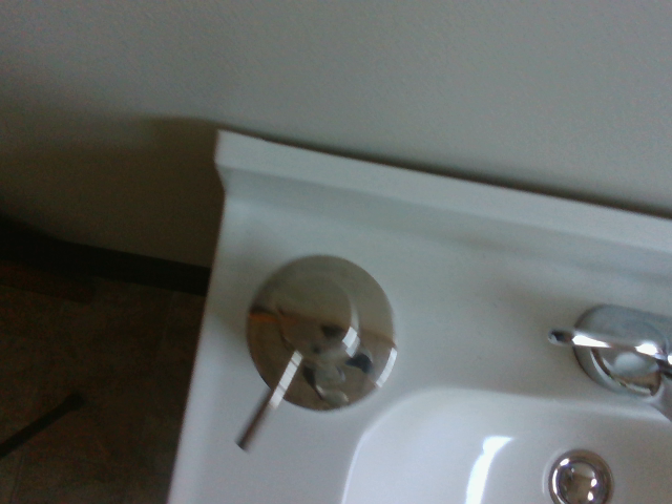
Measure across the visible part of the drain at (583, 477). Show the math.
Physical size ≈ 5.2 cm
Edges: (549, 477), (611, 477)
Size in pixels = 611 - 549 = 62 px
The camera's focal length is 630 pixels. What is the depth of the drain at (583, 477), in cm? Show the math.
Depth = focal length * physical size / size in pixels = 630 * 5.2 / 62 = 52.8 cm
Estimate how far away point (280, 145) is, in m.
0.357
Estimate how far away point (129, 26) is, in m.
0.281
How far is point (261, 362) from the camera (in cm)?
26.0
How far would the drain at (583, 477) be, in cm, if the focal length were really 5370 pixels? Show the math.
Depth = focal length * physical size / size in pixels = 5370 * 5.2 / 62 = 450.4 cm
